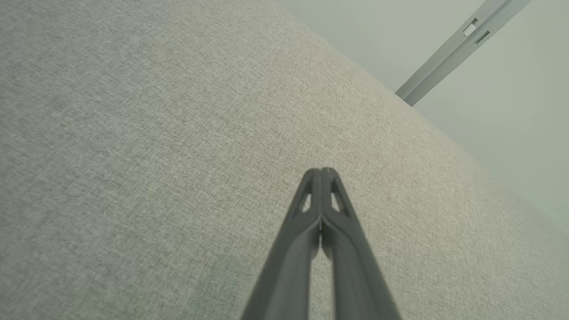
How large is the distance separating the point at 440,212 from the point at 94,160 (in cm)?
27.7

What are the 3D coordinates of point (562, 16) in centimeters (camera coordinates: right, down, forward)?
(58.5, -30.6, 50.0)

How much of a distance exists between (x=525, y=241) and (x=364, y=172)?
0.274 meters

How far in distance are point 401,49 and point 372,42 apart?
7.3 centimetres

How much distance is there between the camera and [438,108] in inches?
28.16

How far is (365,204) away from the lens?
213 mm

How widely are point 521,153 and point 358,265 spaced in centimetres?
92.8

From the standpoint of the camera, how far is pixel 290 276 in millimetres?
64

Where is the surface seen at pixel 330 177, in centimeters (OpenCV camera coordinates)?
(1.6, 0.6, 9.7)

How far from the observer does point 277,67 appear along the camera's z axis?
0.874 ft

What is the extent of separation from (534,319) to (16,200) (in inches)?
15.69

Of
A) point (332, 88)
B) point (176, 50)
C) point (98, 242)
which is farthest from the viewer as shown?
point (332, 88)

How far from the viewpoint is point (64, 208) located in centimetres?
12.9

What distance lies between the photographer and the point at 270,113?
0.221 meters

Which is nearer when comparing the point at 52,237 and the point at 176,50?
the point at 52,237

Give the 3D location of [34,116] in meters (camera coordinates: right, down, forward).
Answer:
(-0.124, -0.021, 0.143)

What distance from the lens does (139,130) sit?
0.164 m

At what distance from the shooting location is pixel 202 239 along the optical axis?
148 millimetres

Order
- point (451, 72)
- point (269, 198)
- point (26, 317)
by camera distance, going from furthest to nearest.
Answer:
1. point (451, 72)
2. point (269, 198)
3. point (26, 317)

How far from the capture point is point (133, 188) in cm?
14.6

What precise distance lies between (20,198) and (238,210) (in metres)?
0.097

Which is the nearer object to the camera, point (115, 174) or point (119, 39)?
point (115, 174)

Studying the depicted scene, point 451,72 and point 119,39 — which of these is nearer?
point 119,39
